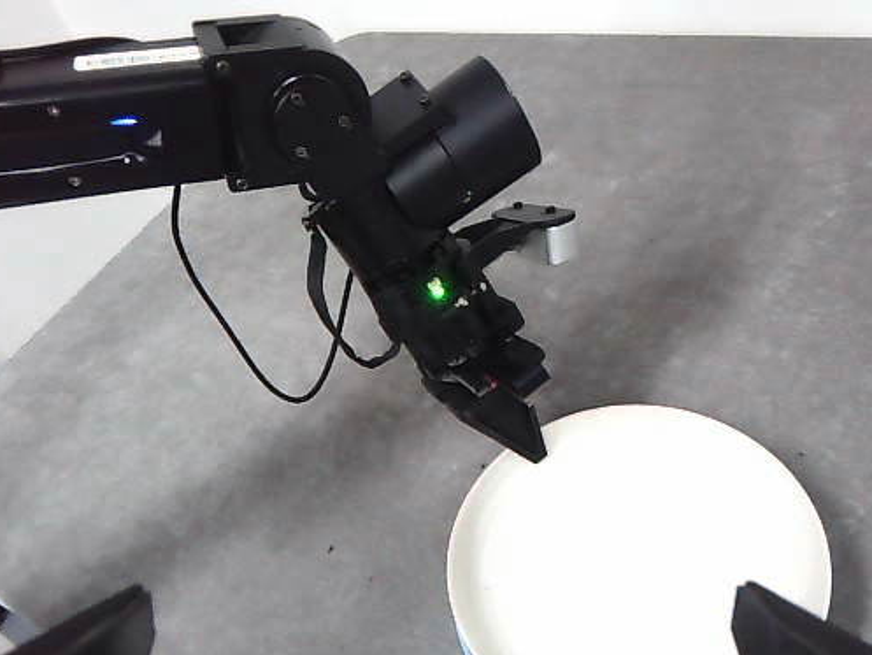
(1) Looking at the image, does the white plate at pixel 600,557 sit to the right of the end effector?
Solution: yes
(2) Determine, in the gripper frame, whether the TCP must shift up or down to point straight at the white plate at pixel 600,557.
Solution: You'd move down.
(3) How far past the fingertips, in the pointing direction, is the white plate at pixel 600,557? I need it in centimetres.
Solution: The white plate at pixel 600,557: 31.0 centimetres.
